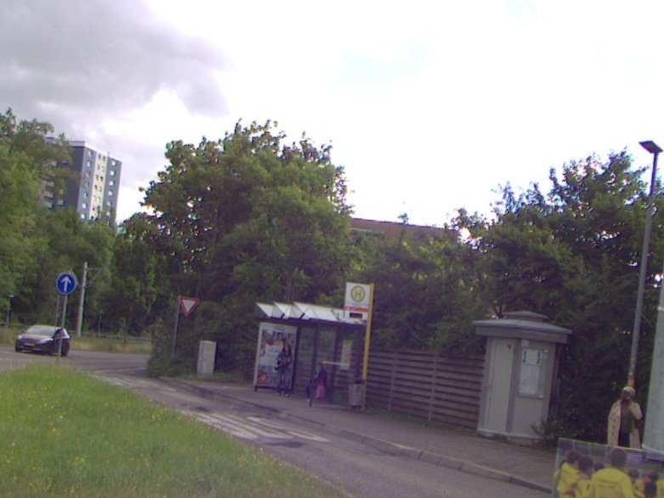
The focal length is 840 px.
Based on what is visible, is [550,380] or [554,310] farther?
[554,310]

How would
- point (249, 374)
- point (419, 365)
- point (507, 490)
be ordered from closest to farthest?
point (507, 490) → point (419, 365) → point (249, 374)

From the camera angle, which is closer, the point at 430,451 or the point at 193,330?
the point at 430,451

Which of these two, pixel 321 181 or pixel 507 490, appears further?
pixel 321 181

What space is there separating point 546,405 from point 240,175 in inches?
1050

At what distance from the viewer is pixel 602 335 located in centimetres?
1945

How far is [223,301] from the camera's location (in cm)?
3544

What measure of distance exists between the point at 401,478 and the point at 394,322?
12.2 m

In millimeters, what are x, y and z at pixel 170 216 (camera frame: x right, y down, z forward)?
(-8239, -1553, 43140)

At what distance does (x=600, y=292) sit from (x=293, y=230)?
49.6ft

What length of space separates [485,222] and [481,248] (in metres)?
0.90

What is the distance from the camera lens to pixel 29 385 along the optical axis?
16013mm

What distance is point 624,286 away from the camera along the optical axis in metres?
18.3

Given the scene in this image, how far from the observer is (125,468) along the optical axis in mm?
7878

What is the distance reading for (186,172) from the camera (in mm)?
40848

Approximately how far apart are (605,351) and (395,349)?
6.34 meters

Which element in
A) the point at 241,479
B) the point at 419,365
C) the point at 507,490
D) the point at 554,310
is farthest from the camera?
the point at 419,365

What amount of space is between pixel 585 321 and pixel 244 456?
1056cm

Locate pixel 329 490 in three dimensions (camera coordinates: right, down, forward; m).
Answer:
(-0.02, 2.44, 8.55)

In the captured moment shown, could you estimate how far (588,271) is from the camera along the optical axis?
22796mm

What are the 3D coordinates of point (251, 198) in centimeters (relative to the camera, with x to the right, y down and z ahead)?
(-339, -200, 3574)

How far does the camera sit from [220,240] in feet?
133

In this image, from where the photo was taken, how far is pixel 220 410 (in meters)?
20.4
